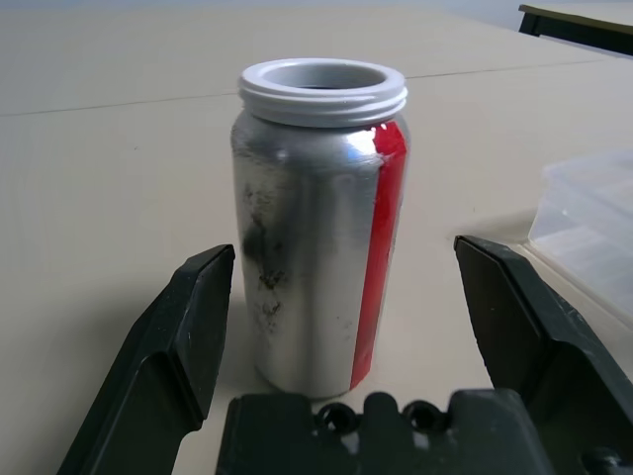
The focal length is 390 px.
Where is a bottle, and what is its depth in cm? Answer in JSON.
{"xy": [322, 228], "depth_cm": 10.7}
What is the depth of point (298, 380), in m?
0.15
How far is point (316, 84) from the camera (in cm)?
12.2
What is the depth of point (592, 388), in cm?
6.8
